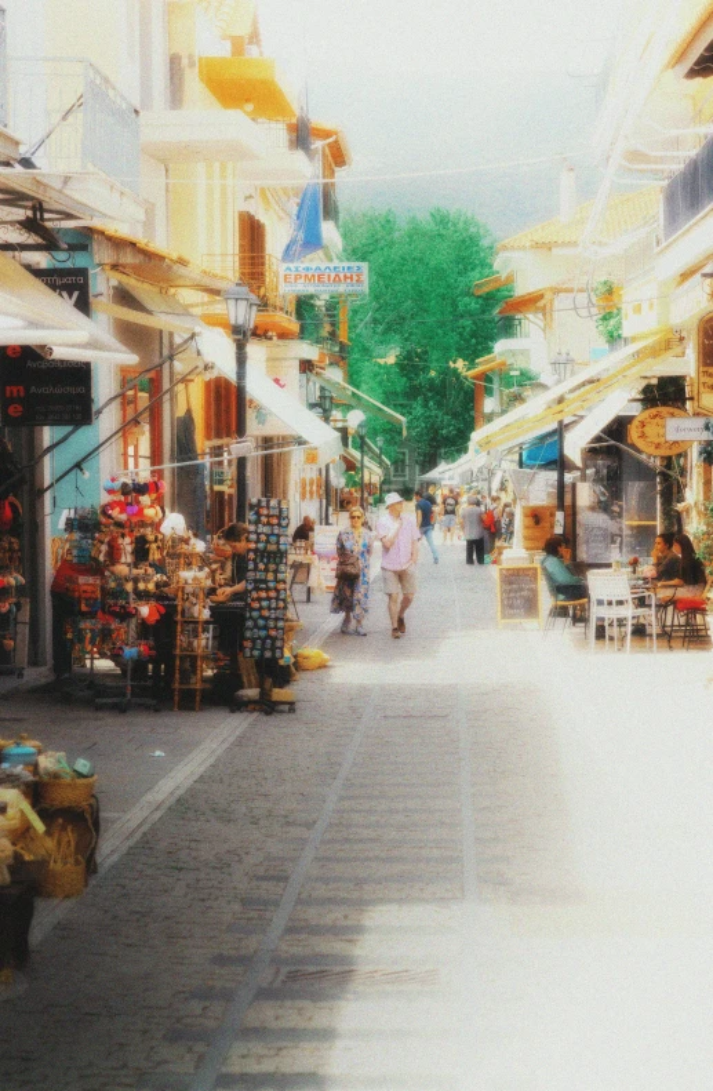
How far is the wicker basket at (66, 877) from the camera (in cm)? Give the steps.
Edges: (40, 880), (87, 880)
Real size ≈ 24.1 cm
Apparent size = 87 - 40 = 47 px
Focal length ≈ 1740 px
Distance = focal length * real size / apparent size = 1740 * 24.1 / 47 = 892.2 cm
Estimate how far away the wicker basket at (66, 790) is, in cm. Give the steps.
Edges: (37, 794), (95, 792)
Real size ≈ 28.7 cm
Apparent size = sqrt((95 - 37)^2 + (794 - 792)^2) = 58 px
Distance = focal length * real size / apparent size = 1740 * 28.7 / 58 = 861.0 cm
